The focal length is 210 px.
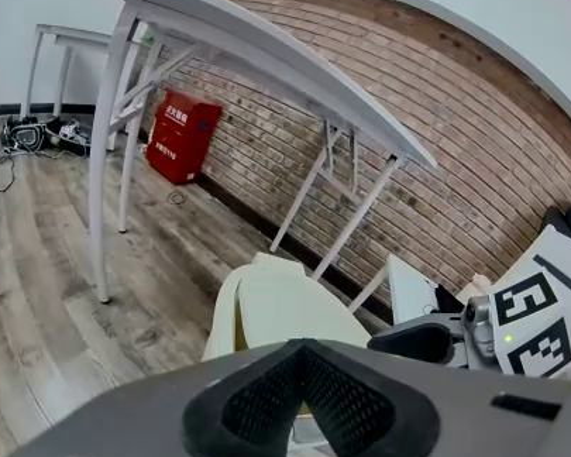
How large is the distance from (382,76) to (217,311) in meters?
1.106

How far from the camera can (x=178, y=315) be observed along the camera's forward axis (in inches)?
24.45

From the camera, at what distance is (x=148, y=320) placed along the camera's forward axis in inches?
21.94

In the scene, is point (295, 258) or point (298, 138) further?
point (295, 258)

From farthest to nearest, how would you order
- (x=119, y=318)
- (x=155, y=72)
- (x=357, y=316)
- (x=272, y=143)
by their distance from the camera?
(x=272, y=143), (x=357, y=316), (x=119, y=318), (x=155, y=72)

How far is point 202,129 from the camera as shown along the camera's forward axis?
1.168 metres

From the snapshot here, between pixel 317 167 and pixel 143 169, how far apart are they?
3.678 ft

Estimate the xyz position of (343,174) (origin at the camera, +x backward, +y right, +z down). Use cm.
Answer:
(-99.3, 28.0, -26.6)

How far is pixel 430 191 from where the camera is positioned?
83.4 centimetres

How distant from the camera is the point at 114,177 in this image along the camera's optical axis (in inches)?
40.48

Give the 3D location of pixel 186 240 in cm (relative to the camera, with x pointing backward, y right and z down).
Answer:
(-91.8, -44.7, 5.4)

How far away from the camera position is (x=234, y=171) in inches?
49.58

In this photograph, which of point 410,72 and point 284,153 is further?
point 284,153

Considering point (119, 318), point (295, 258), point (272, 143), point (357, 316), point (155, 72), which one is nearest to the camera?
point (155, 72)

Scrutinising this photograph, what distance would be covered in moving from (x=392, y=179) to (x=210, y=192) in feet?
3.598

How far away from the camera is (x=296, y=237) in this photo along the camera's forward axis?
46.95 inches

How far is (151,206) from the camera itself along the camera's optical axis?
987mm

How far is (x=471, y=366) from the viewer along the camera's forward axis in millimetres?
122

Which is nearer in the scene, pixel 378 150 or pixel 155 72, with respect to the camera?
pixel 155 72

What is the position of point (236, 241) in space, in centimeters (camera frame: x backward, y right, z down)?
(-108.0, -25.4, 6.9)

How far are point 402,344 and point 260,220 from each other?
109.6 centimetres

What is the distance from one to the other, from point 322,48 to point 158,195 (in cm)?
116.5

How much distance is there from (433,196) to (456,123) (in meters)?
0.349
